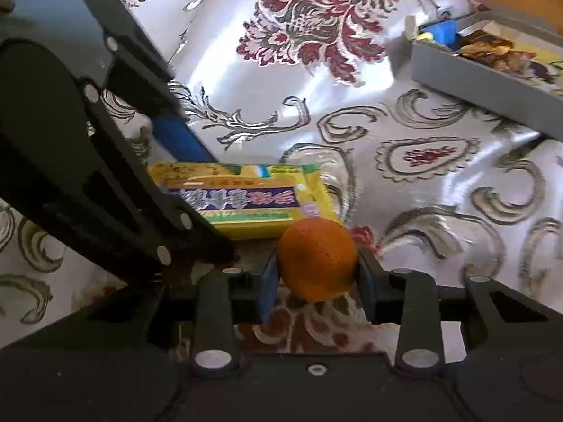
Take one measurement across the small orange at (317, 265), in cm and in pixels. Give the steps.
True size: about 3.4 cm
Opposite edges: (317, 217), (317, 302)
Apparent size = 302 - 217 = 85 px
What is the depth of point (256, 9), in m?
0.309
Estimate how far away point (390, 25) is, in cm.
33.0
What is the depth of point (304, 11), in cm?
33.3
